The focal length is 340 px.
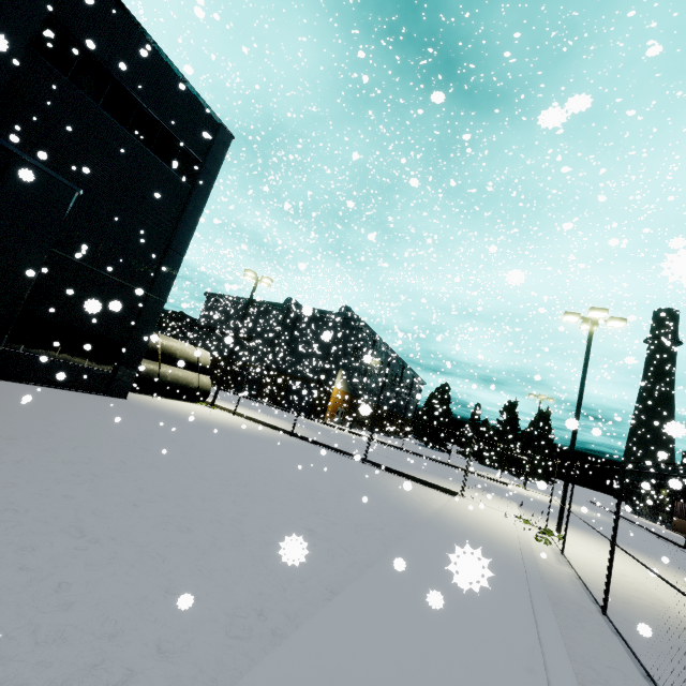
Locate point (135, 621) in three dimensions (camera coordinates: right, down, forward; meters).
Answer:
(-1.99, 2.67, 3.29)

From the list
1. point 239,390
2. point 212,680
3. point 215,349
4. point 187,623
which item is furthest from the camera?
point 215,349

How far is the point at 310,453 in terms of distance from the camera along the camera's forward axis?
16703 millimetres

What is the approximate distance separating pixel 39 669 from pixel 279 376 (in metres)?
50.7

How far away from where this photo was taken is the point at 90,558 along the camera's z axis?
4012mm

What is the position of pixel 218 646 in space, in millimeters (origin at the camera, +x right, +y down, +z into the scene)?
(-1195, 2909, 3283)

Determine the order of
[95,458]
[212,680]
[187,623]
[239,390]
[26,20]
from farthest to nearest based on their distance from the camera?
[239,390] → [26,20] → [95,458] → [187,623] → [212,680]

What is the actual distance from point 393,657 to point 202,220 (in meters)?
9.79

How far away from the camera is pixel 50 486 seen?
5.50 meters

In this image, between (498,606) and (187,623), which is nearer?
(187,623)

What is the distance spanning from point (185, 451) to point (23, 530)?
6089mm

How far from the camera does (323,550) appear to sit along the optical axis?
20.2ft

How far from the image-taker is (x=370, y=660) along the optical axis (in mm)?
3496

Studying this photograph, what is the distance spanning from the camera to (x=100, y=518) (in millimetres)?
4980

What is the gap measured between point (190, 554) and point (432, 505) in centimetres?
1062

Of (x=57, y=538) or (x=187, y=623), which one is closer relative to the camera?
(x=187, y=623)

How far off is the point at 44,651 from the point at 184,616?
3.81 ft

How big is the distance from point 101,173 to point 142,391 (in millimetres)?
11684

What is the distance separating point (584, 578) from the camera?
9469mm

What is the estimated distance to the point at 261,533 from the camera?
6.09 m

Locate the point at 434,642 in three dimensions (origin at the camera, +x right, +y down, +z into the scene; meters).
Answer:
(1.10, 3.60, 4.12)

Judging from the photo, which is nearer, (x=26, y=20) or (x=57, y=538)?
(x=57, y=538)

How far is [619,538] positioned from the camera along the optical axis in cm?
2061
